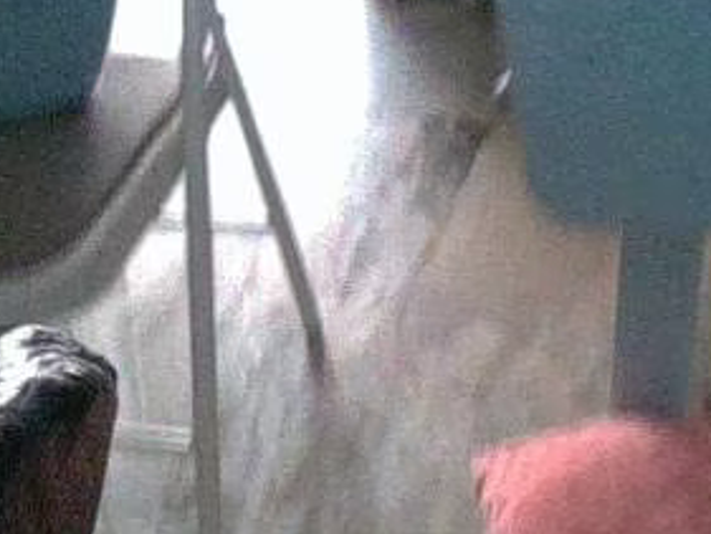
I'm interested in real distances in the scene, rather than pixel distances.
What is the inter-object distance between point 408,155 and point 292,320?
359 mm

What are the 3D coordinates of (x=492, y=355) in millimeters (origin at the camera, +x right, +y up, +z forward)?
(152, -99, 1136)

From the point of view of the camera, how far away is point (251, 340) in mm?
1194

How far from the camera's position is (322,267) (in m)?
1.289

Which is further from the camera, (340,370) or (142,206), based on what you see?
(340,370)

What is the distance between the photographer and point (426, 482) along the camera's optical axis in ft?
3.320

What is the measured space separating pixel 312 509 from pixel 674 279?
53.3 centimetres

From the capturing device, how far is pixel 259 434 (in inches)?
42.55

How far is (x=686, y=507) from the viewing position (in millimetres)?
522

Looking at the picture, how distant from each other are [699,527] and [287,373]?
682 mm

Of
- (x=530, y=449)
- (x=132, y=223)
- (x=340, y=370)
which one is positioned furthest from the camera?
(x=340, y=370)

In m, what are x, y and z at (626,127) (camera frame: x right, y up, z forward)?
(0.137, 0.070, 0.525)

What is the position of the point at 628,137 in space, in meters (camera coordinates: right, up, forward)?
(0.139, 0.065, 0.527)

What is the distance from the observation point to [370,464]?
1036mm

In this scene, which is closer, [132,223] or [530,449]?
[530,449]

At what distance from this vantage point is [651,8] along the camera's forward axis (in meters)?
0.499

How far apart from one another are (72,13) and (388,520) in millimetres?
532

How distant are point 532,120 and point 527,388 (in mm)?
607

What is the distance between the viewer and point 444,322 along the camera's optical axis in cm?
118.5

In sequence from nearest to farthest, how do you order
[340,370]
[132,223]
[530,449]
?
1. [530,449]
2. [132,223]
3. [340,370]

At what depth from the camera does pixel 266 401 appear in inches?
43.93

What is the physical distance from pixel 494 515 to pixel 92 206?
0.368 metres
